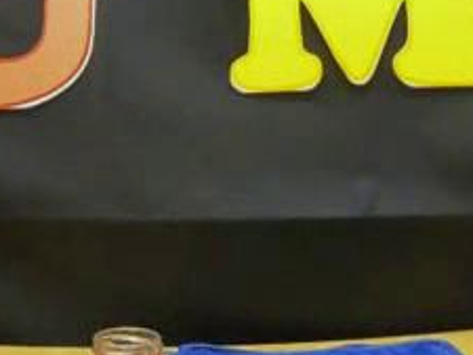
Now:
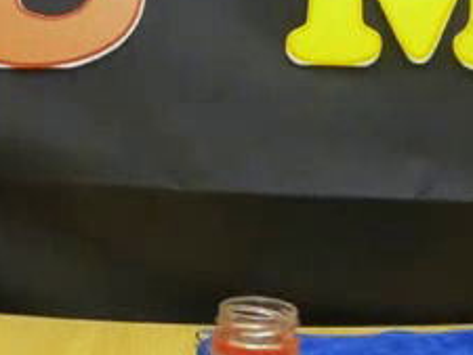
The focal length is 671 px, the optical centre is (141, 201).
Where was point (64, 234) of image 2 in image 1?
[30, 265]
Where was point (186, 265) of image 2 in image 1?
[145, 291]
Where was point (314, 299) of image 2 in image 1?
[267, 318]
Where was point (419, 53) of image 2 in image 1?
[359, 74]
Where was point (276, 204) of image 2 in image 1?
[228, 228]
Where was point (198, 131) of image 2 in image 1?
[150, 161]
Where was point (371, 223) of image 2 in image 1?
[321, 242]
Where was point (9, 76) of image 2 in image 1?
out of view
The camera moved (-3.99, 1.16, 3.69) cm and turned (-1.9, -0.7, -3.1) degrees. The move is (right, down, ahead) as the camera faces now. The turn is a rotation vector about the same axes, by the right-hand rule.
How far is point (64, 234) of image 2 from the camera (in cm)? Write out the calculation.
Match in image 1: (30, 265)
Lens distortion: too large to triangulate
Depth ≈ 77.8 cm
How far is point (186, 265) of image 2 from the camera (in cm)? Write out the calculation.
Match in image 1: (145, 291)
Lens distortion: too large to triangulate
Depth ≈ 75.8 cm
